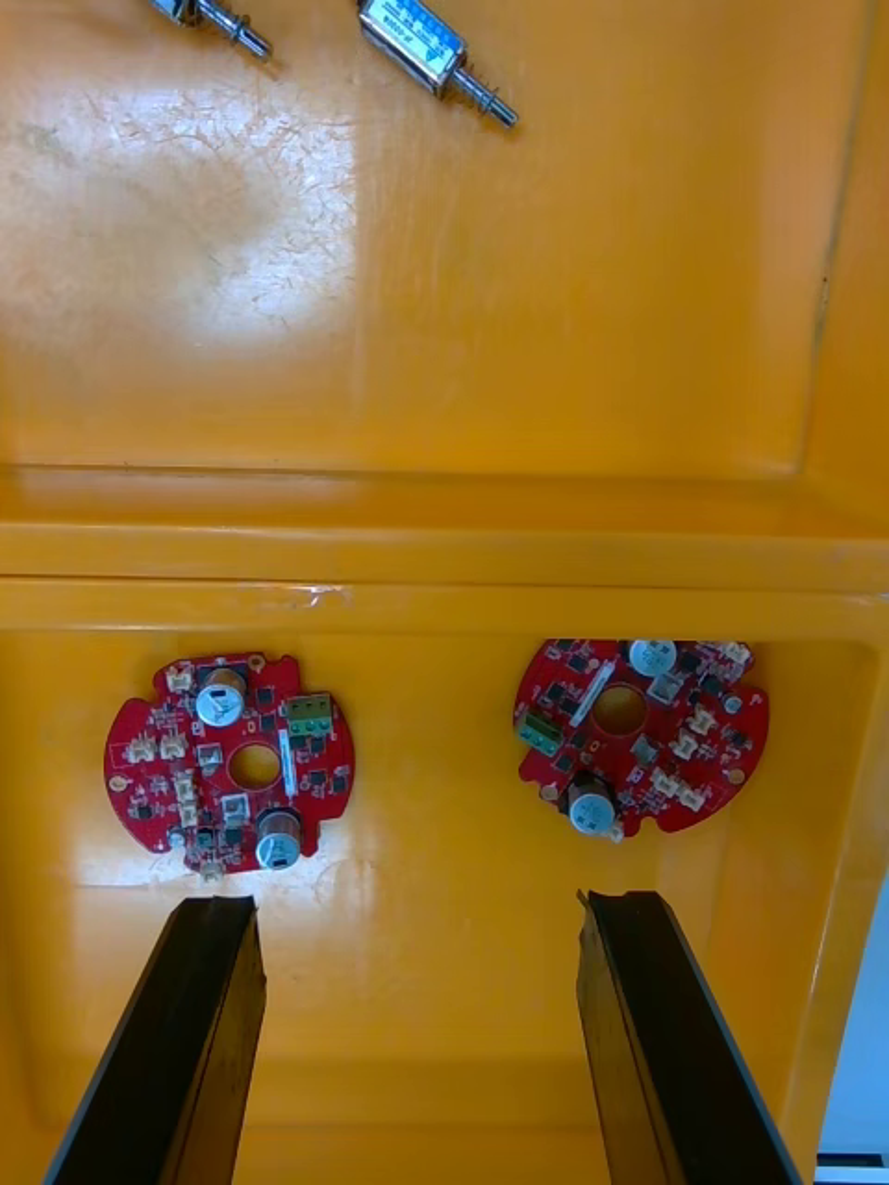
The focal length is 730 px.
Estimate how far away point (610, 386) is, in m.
0.243
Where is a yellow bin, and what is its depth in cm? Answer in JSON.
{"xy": [356, 373], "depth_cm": 24.1}
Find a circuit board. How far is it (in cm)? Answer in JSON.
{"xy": [689, 734], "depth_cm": 26.3}
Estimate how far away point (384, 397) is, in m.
0.244
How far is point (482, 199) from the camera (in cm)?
22.7
